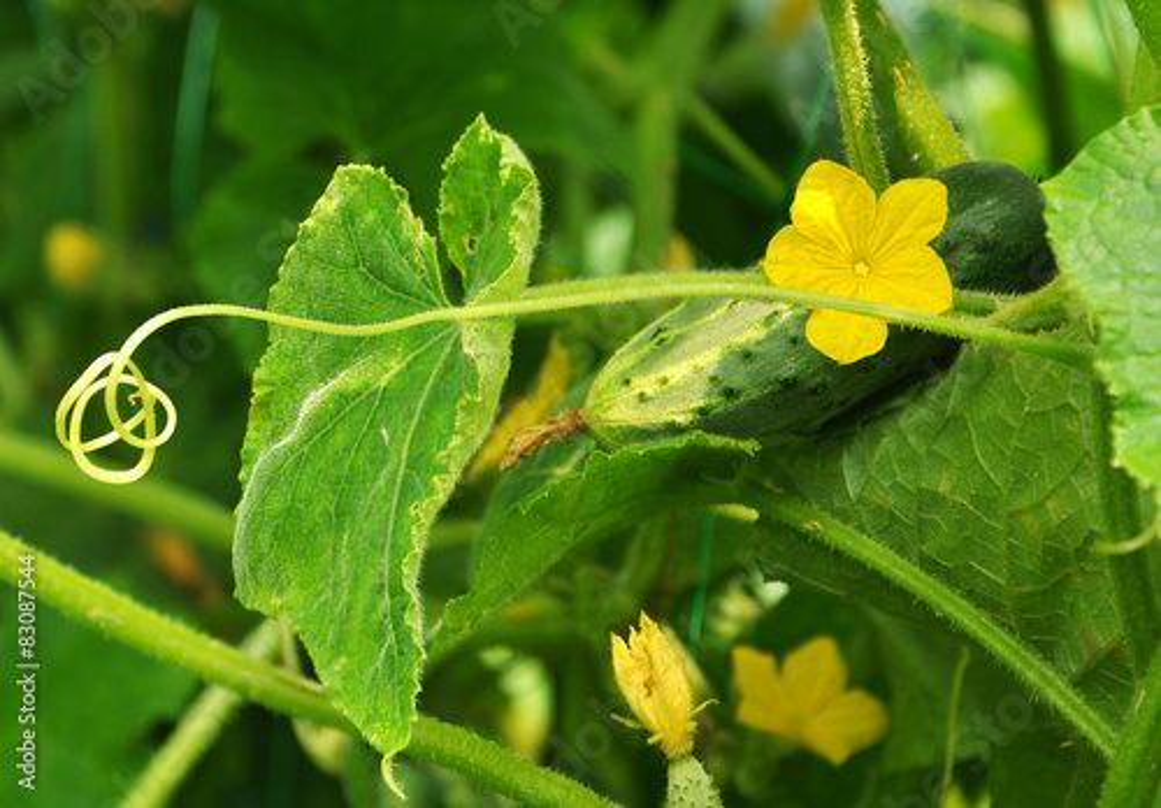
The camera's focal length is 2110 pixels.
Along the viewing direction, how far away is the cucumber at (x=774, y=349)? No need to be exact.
The distance between the lens and the cucumber at (x=774, y=349) is 17 inches.

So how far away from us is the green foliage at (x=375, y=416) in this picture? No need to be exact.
Measured from the camera, the green foliage at (x=375, y=416) is 17 inches away.

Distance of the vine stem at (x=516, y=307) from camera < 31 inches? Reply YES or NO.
YES

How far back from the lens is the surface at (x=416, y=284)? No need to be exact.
The depth at the surface at (x=416, y=284) is 17 inches.

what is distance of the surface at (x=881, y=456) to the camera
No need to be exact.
In camera coordinates, the surface at (x=881, y=456) has a depth of 18 inches.

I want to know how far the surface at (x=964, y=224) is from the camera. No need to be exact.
In this image, the depth of the surface at (x=964, y=224) is roughly 18 inches.

